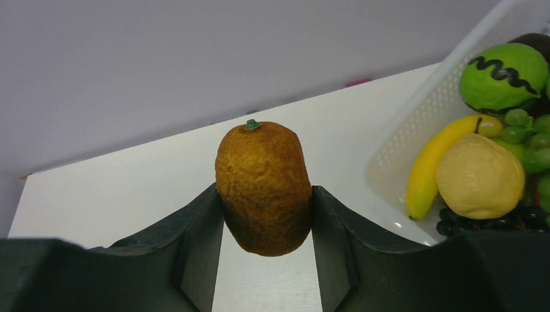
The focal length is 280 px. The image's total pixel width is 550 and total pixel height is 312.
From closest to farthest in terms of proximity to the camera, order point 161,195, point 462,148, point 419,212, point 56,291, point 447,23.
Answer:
point 56,291 → point 462,148 → point 419,212 → point 447,23 → point 161,195

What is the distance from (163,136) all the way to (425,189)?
490mm

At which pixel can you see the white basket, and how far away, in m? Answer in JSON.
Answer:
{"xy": [415, 136], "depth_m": 0.358}

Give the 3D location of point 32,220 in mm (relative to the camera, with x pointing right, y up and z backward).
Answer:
(-535, -144, -618)

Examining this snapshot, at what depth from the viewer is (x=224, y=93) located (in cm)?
49.0

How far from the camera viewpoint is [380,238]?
0.076 m

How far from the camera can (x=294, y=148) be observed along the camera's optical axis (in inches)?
5.05

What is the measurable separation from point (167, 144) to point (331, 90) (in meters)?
0.343

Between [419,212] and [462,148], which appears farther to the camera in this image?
[419,212]

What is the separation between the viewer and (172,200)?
0.515 m

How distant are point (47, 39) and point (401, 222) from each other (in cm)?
49.1

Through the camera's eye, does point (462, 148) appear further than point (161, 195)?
No

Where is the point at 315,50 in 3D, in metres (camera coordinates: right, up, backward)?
(0.064, 0.158, -0.422)

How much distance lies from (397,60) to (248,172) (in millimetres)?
430

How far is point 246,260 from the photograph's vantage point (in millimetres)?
425

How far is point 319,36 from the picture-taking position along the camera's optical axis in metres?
0.400

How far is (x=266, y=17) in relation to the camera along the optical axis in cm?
36.8

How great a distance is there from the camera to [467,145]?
0.275 meters
